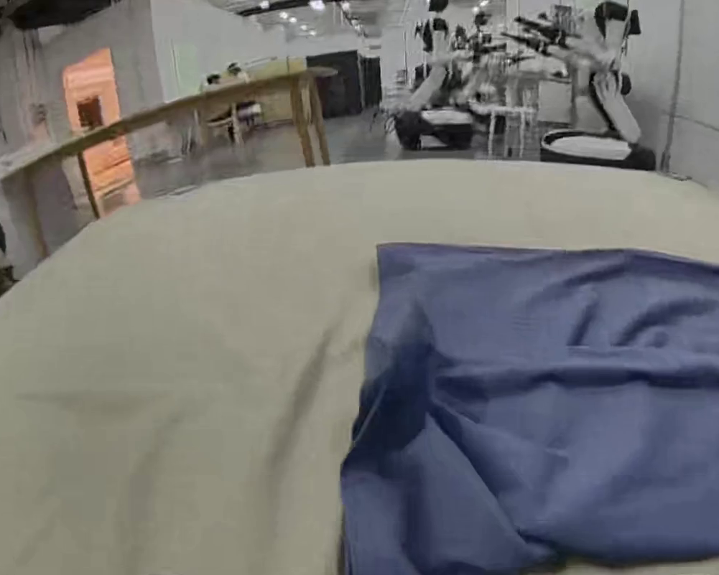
In this image, the depth of the spot at pixel (187, 253) is roughly 54.7 cm.
The real-world distance between the spot at pixel (475, 133) and the spot at pixel (403, 537) is approximately 386.8 cm.
From the viewpoint of this photo, the spot at pixel (690, 311) is 26.8 cm away.
The distance from the camera to the spot at pixel (388, 241) is 46.7 cm.
The spot at pixel (138, 495) lies at roughly 19.0 cm from the camera.
The z-distance from the camera to the spot at pixel (403, 537) is 14.9 cm.
